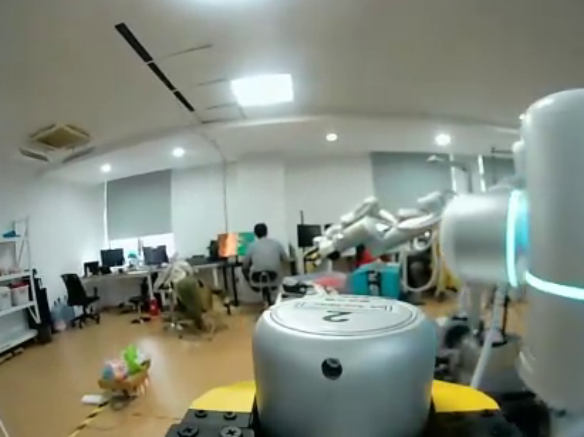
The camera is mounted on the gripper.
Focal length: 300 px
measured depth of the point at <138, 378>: 1.90 metres
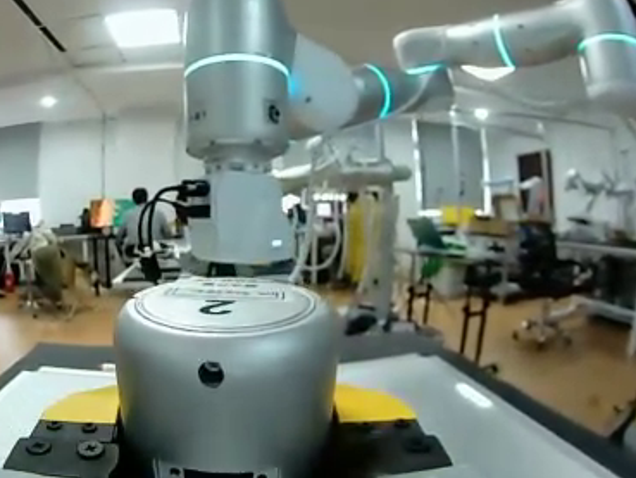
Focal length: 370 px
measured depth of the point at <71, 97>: 3.45 metres
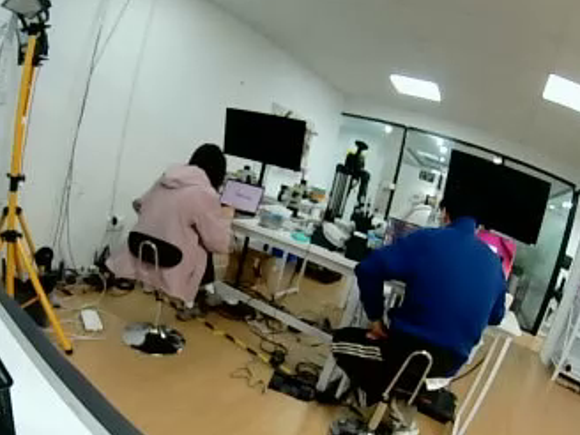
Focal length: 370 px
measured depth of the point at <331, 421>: 1.65 metres
